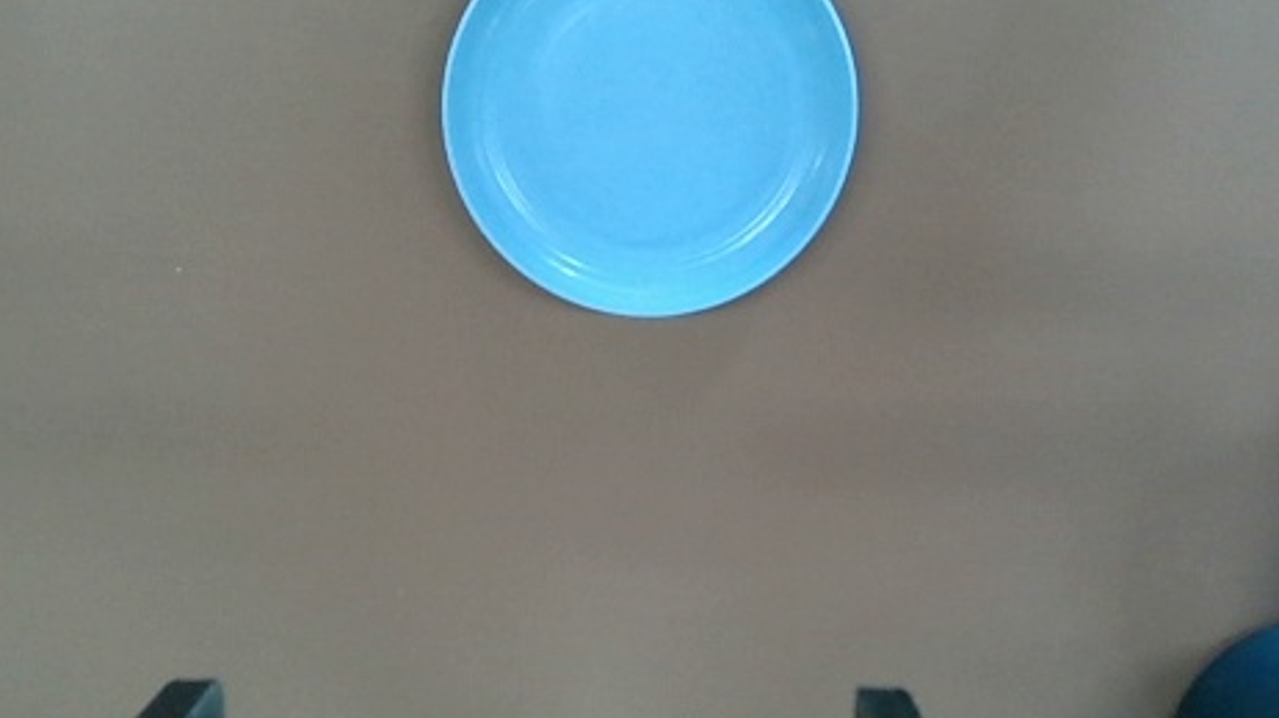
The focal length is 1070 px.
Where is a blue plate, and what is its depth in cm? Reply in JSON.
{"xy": [653, 78], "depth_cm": 52.7}
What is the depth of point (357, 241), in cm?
55.9
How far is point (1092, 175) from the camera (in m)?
0.537
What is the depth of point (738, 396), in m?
0.577
